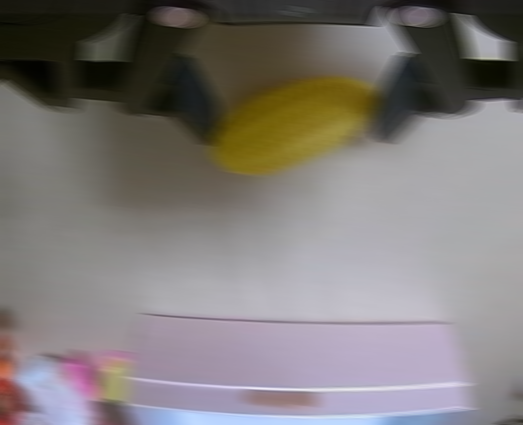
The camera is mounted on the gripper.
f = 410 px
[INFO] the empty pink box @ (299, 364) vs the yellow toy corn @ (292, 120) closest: The yellow toy corn
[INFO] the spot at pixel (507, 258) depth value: 214 mm
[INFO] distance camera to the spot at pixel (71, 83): 84 mm
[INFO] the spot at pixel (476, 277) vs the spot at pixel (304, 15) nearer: The spot at pixel (304, 15)
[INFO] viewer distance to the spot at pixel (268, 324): 246 mm
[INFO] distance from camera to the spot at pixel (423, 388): 201 mm
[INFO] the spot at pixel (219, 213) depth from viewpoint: 212 mm
